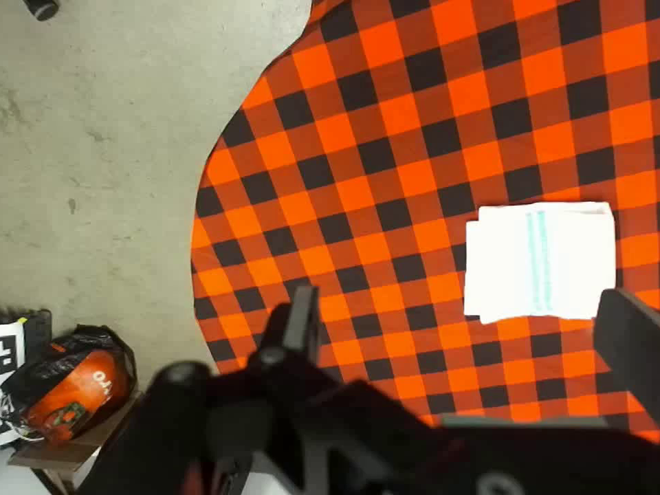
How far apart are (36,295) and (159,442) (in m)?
2.120

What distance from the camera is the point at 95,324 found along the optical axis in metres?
1.926

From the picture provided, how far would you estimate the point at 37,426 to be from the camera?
173.5cm

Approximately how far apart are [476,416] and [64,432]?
155.2 centimetres

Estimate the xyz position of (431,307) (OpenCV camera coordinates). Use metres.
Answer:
(0.142, 0.084, 0.698)

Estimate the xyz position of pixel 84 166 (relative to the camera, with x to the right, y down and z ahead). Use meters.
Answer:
(-0.758, -0.252, 1.614)

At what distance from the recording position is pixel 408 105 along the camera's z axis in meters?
0.585

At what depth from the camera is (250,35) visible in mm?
1306

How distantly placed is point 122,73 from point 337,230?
41.96 inches

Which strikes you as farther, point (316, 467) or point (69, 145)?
point (69, 145)

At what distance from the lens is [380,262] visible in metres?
0.687

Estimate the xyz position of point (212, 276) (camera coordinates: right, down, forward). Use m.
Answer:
(-0.173, 0.043, 0.762)

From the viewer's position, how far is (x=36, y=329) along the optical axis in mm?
1991

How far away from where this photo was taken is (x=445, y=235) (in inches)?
25.41

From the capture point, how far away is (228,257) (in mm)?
741

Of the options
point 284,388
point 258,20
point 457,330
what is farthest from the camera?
point 258,20

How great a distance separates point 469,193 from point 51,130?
1430mm

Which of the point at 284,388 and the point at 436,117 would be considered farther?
the point at 436,117

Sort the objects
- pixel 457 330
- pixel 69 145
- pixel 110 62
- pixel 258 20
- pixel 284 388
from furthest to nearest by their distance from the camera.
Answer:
pixel 69 145 > pixel 110 62 > pixel 258 20 > pixel 457 330 > pixel 284 388

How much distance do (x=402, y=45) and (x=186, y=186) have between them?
1125 mm

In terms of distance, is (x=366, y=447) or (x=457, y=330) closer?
(x=366, y=447)

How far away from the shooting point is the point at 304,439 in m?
0.099
